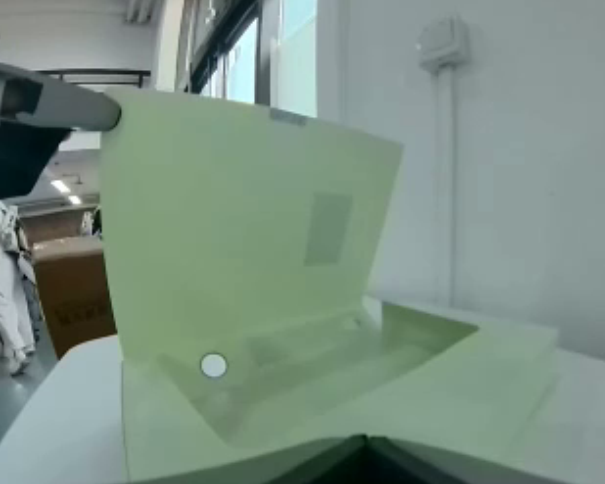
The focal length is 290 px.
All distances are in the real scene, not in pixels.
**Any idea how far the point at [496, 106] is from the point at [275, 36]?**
67.1 in.

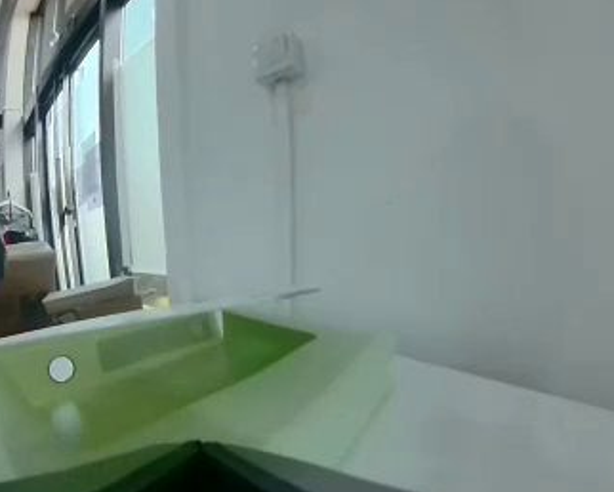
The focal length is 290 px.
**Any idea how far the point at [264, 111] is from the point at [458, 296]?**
18.1 in.

